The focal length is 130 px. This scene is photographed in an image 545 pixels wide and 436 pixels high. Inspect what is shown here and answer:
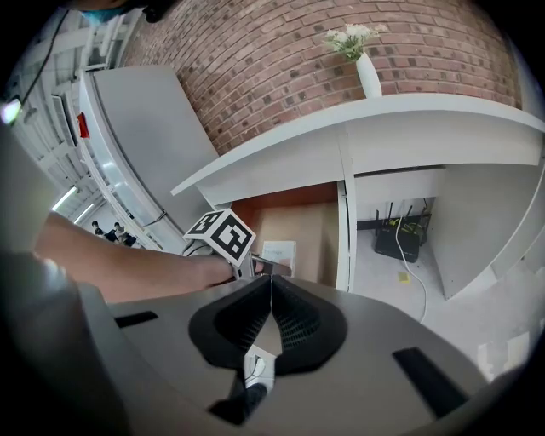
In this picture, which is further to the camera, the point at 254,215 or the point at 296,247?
the point at 254,215

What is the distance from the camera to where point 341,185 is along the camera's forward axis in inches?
8.16

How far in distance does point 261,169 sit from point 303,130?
0.110m

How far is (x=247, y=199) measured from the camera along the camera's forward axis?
1.285 ft

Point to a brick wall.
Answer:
(280, 51)

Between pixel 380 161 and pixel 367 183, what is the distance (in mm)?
529

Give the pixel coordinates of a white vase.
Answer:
(368,77)

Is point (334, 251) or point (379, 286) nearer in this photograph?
point (334, 251)

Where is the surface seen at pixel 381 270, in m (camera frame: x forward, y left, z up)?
(0.628, -0.667, -0.326)

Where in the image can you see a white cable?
[412, 272]

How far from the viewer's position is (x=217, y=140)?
0.760 meters

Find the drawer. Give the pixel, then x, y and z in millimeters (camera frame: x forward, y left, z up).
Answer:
(293, 226), at (340, -56, -23)

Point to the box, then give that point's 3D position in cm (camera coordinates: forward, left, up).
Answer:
(278, 253), at (33.0, -1.7, -9.3)

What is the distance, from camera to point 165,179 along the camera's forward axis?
0.469 meters

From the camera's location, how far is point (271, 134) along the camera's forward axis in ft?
0.330

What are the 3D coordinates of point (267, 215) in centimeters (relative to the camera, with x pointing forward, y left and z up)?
(39.7, 1.3, 0.7)

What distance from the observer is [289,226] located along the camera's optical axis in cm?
34.7

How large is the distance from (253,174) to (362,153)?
0.156 m

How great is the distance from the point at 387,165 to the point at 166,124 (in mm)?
839

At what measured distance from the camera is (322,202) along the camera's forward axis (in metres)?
0.319

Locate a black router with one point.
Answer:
(402, 239)

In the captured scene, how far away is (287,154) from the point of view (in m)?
0.161

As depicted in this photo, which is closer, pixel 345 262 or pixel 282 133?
pixel 282 133
